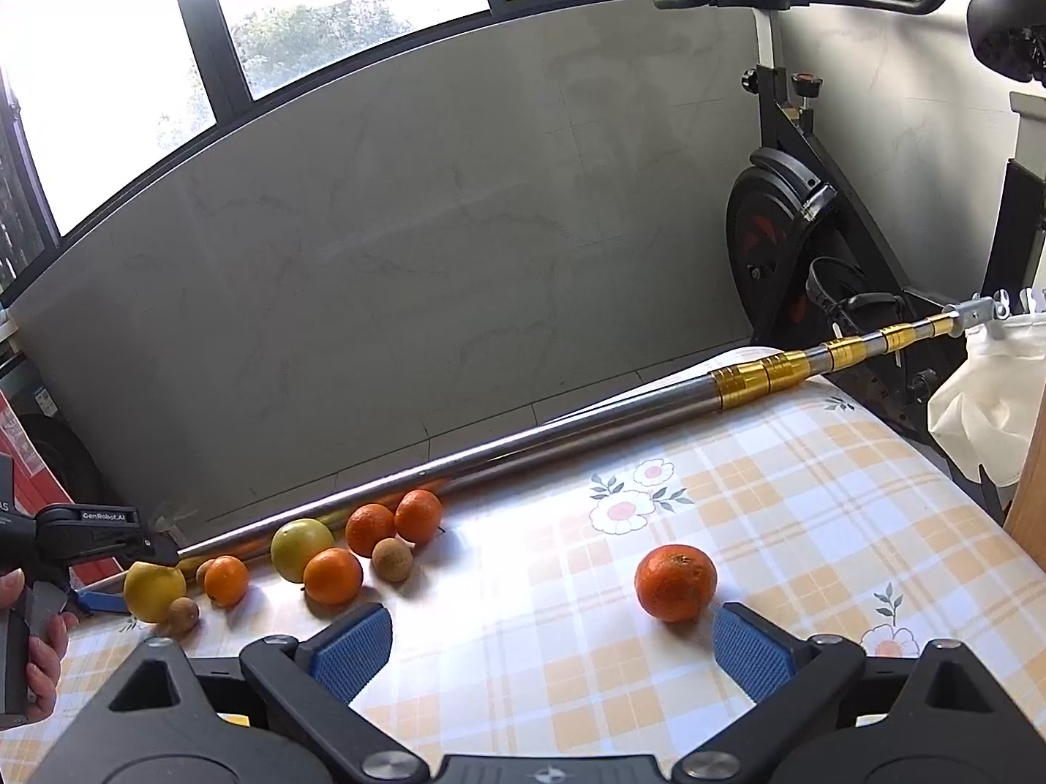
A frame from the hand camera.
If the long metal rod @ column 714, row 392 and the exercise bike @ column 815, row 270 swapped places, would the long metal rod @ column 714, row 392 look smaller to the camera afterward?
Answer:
yes
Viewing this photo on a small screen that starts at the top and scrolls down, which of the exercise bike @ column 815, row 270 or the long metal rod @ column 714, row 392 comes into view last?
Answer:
the long metal rod
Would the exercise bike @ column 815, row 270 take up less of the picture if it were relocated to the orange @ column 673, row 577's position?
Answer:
no
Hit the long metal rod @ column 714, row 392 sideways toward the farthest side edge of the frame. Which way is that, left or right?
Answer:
left
